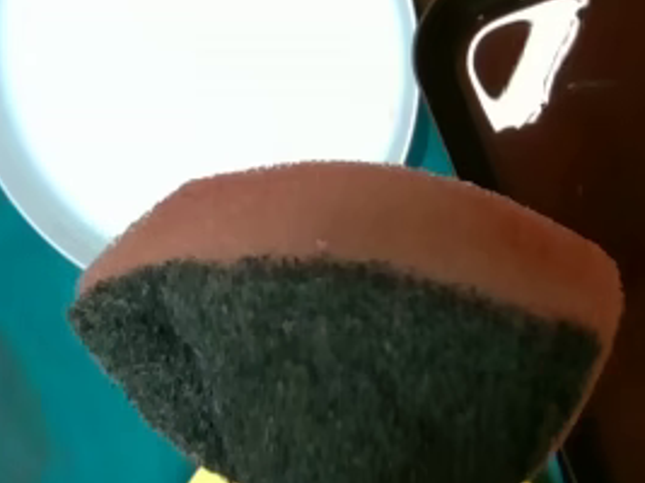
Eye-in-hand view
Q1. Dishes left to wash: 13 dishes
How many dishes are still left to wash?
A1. 13 dishes

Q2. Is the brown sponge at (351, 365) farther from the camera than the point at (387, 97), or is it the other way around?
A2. the point at (387, 97)

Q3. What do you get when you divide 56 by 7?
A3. Dividing 56 by 7 gives 8.

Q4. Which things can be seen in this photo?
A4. A sponge, a round white dish, a shiny dark brown item and a teal surface are in view.

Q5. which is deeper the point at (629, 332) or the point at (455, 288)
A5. the point at (629, 332)

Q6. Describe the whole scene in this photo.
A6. A two-layered sponge, orange-brown on one side and dark grey on the other, fills the foreground close to the camera. Behind it are a round white dish at the upper left and a shiny dark brown item on the right, with a teal surface below.

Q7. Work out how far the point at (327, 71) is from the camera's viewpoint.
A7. ~11.4in

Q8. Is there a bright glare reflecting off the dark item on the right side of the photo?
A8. Yes, there is.

